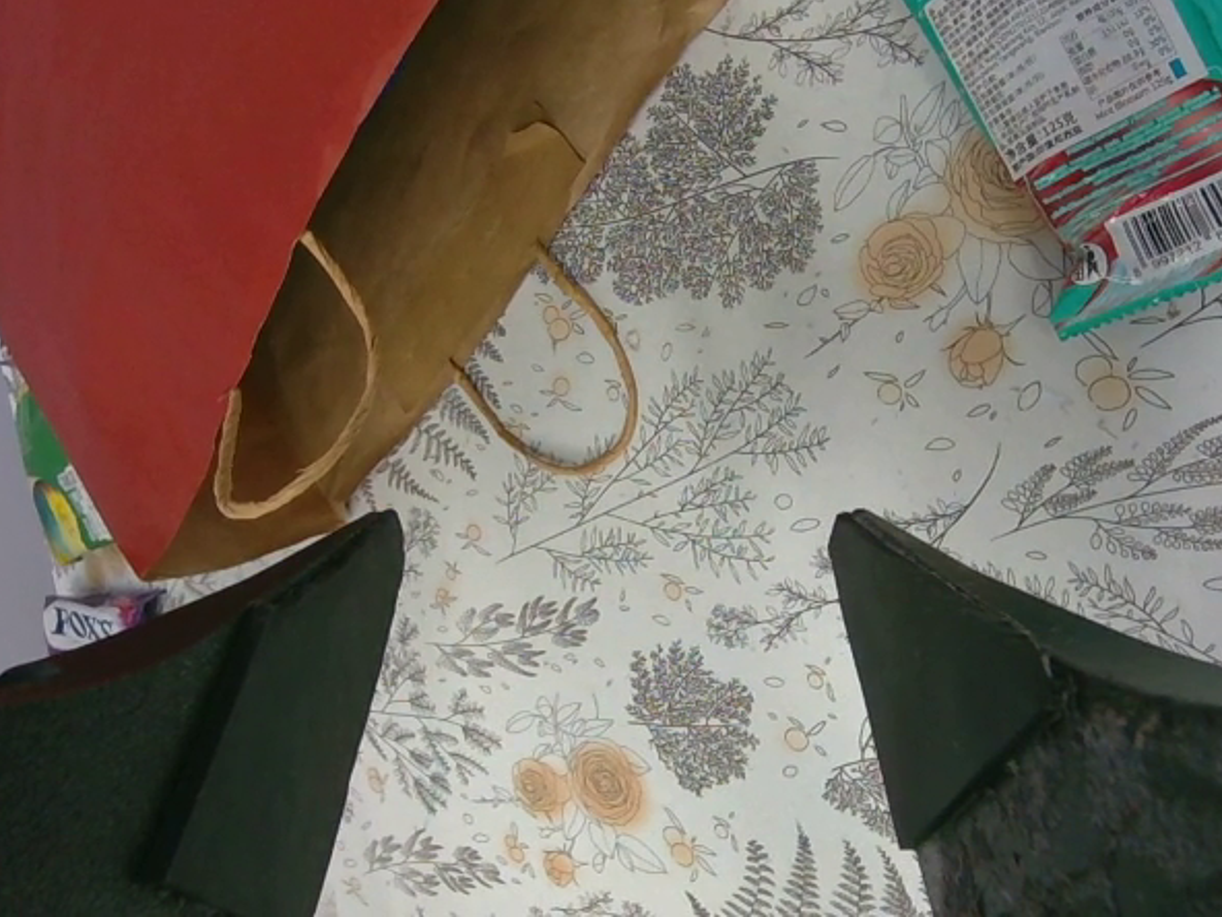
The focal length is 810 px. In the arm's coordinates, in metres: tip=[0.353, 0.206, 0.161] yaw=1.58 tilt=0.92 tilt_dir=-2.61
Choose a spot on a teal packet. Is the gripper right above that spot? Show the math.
Teal packet: at (1101, 48)
Where the gripper would land: (867, 444)
Error right in the image ≈ 0.066 m
Error up in the image ≈ 0.110 m
Image right, in the arm's axes = (cos(yaw), sin(yaw)) = (cos(1.58), sin(1.58)) = (-0.009, 1.000)
Image up, in the arm's axes = (-sin(yaw), cos(yaw)) = (-1.000, -0.009)
Move = error right × image right + error up × image up = 0.066 × (-0.009, 1.000) + 0.110 × (-1.000, -0.009) = (-0.111, 0.065) m
New position = tip + move = (0.353, 0.206) + (-0.111, 0.065) = (0.242, 0.271) m
Length of the move = √((-0.111)² + 0.065²) = 0.129 m
Lined up (within 0.02 m)? 0.129 ≥ 0.02, so no
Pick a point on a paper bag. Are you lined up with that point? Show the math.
Paper bag: at (147, 162)
Where the gripper would land: (867, 444)
Error right in the image ≈ -0.206 m
Error up in the image ≈ 0.096 m
Image right, in the arm's axes = (cos(yaw), sin(yaw)) = (cos(1.58), sin(1.58)) = (-0.009, 1.000)
Image up, in the arm's axes = (-sin(yaw), cos(yaw)) = (-1.000, -0.009)
Move = error right × image right + error up × image up = -0.206 × (-0.009, 1.000) + 0.096 × (-1.000, -0.009) = (-0.094, -0.207) m
New position = tip + move = (0.353, 0.206) + (-0.094, -0.207) = (0.259, -0.001) m
Length of the move = √((-0.094)² + (-0.207)²) = 0.227 m
Lined up (within 0.02 m)? 0.227 ≥ 0.02, so no
